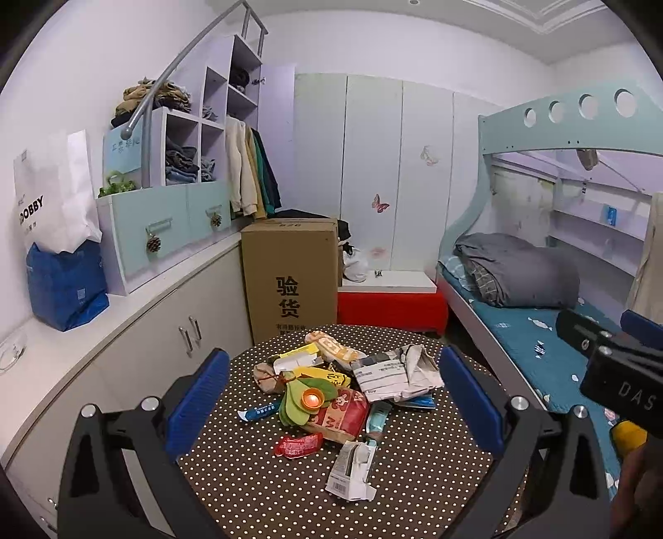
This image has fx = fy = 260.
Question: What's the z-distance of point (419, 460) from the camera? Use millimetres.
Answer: 273 millimetres

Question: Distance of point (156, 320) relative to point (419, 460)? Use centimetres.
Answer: 70.0 centimetres

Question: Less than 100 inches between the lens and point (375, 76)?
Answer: yes

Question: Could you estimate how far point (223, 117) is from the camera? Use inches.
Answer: 40.4 inches

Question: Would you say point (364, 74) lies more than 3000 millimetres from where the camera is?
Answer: no

